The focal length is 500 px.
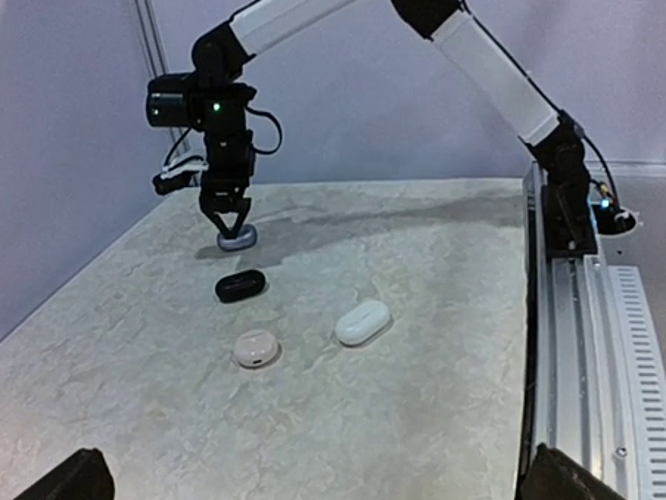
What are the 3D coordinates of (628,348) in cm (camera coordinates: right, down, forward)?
(29.5, 10.1, 43.8)

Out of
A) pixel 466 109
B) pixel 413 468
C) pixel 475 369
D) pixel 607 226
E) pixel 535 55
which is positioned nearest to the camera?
pixel 413 468

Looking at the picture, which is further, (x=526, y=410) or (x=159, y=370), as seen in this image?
(x=159, y=370)

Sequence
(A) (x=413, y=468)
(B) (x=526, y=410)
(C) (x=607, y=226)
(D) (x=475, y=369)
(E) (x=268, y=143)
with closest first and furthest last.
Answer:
1. (A) (x=413, y=468)
2. (B) (x=526, y=410)
3. (D) (x=475, y=369)
4. (C) (x=607, y=226)
5. (E) (x=268, y=143)

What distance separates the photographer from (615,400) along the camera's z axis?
389mm

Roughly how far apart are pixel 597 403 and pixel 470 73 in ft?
1.25

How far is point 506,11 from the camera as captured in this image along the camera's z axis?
0.72m

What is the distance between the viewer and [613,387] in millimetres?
402

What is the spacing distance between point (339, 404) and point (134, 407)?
22.0 cm

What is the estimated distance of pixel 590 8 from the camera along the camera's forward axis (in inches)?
26.35

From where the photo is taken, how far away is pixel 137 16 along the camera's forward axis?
0.91 m

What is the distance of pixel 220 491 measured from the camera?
389 millimetres

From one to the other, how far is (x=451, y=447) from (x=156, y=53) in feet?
3.07

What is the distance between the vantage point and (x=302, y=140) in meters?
0.97

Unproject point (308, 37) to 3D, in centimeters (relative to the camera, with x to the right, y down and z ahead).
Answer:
(-4.3, -38.5, 85.6)

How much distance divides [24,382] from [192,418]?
264 mm

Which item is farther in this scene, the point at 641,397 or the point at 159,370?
the point at 159,370

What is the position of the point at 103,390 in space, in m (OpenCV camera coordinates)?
(-0.260, 0.163, 0.520)

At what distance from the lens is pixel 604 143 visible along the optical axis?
0.78 metres

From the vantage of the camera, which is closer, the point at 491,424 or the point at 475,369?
the point at 491,424

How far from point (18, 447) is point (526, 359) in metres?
0.55

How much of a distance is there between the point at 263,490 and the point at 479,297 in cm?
31.9

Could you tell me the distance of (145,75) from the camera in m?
0.95
